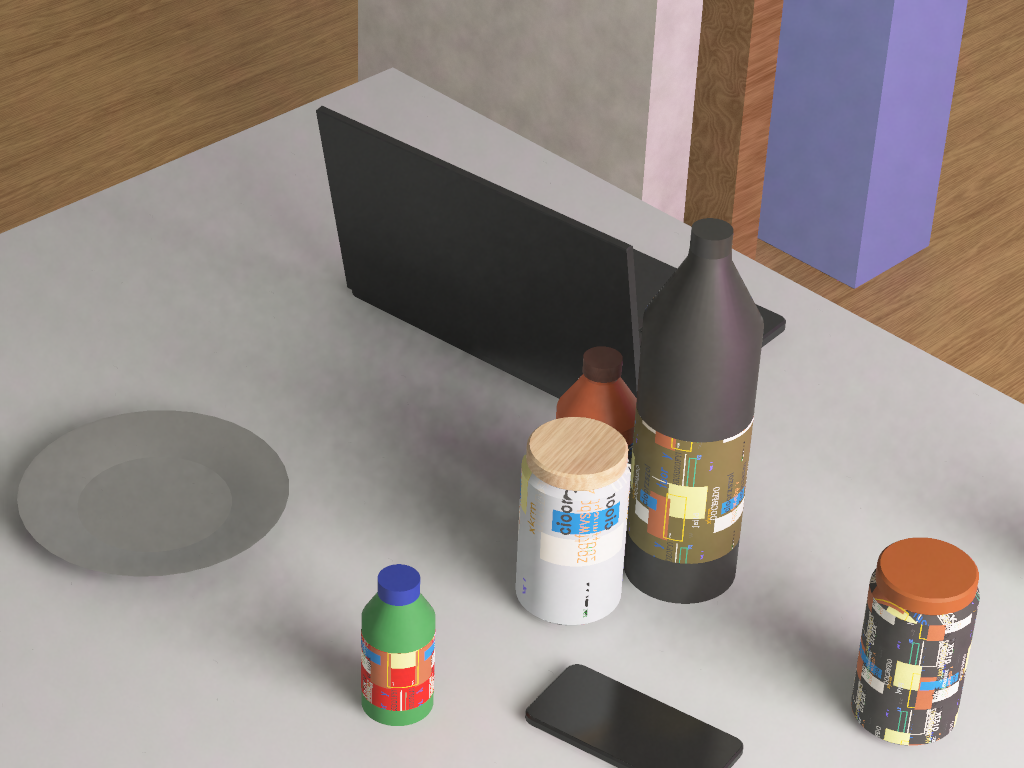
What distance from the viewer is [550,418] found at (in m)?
2.093

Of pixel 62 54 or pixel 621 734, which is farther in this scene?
pixel 62 54

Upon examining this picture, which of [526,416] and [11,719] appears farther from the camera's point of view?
[526,416]

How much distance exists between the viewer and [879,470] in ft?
6.725

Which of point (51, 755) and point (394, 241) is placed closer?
point (51, 755)

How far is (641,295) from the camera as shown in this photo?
2.229 meters

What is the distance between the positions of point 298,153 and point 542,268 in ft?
1.643

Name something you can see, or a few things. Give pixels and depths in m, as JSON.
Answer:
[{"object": "laptop", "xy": [485, 262], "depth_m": 2.062}]

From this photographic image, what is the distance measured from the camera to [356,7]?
176.01 inches

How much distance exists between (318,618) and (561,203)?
64.3 centimetres

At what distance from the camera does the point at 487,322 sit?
2115mm

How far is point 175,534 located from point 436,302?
0.342 m

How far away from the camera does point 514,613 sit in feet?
6.190

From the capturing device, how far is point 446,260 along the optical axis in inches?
82.60

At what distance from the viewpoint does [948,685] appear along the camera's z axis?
5.743 feet

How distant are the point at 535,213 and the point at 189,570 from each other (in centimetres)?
39.3

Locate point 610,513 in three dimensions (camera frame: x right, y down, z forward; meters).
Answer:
(0.072, 0.095, 1.818)

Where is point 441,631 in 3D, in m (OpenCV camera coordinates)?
(-0.053, 0.186, 1.867)
